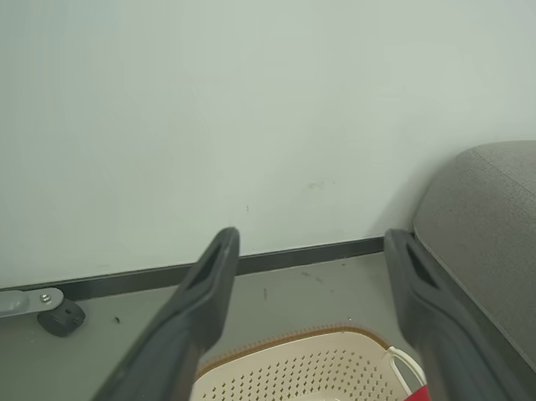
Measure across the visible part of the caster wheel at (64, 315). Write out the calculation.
Actual size ≈ 6.5 cm
Edges: (46, 330), (77, 306)
Size in pixels = √((77 - 46)² + (330 - 306)²) = 39 px
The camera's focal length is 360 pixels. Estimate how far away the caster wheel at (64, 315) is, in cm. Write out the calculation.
Distance from the camera = focal length · actual size / size in pixels = 360 · 6.5 / 39 = 60.0 cm
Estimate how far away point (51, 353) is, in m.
0.551
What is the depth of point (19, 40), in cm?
38.0
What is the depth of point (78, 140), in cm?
47.4
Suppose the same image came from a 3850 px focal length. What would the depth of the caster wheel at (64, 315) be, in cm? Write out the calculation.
Distance from the camera = focal length · actual size / size in pixels = 3850 · 6.5 / 39 = 641.7 cm
